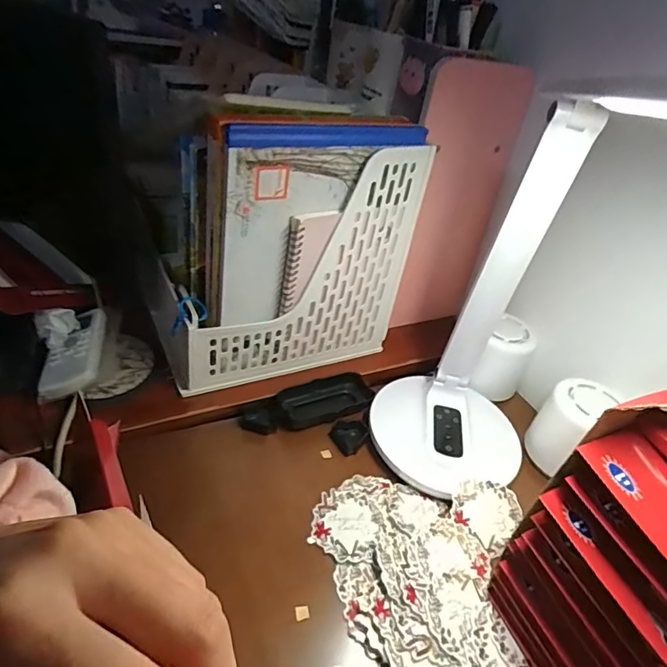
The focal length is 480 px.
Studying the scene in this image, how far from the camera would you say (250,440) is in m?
0.521

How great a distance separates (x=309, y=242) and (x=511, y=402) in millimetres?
350

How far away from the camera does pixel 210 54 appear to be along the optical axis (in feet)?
2.676

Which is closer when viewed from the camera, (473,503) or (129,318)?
(473,503)

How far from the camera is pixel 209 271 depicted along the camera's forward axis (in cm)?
48.0

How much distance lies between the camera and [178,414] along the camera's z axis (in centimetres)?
51.3

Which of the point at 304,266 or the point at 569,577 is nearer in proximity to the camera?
the point at 569,577

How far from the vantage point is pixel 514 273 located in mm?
456

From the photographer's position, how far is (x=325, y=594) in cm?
40.6

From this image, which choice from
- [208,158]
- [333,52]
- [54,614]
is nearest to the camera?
[54,614]

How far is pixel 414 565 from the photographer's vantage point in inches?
16.25

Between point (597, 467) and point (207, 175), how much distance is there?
1.230 feet

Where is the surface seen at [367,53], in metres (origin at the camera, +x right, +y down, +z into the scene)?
(0.042, -0.356, 0.605)

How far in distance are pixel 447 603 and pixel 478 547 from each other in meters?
0.076

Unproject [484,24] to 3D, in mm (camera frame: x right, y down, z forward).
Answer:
(165, -338, 521)

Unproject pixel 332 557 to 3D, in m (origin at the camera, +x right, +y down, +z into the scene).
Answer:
(-0.001, 0.197, 0.429)

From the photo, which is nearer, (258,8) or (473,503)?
(473,503)

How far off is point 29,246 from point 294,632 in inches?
21.18

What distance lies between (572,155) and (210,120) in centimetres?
29.3

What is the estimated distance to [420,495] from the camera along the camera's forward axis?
0.492 metres

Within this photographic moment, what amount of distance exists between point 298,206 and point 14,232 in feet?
1.327

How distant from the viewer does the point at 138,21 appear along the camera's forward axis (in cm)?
83.1

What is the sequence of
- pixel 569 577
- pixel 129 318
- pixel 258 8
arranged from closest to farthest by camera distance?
1. pixel 569 577
2. pixel 129 318
3. pixel 258 8
